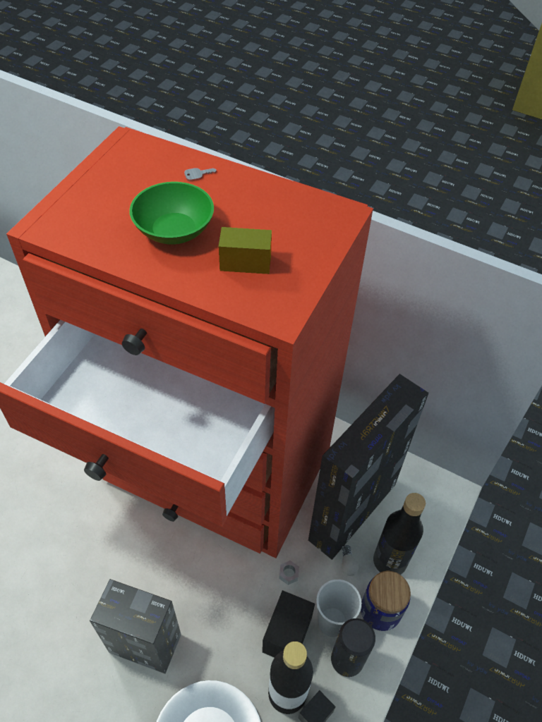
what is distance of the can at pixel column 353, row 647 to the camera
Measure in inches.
39.1 inches.
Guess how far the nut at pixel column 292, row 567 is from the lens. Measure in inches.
Looks like 46.7 inches.
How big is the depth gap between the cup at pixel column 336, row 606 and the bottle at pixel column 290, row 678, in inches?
The cup at pixel column 336, row 606 is 8.5 inches farther back.
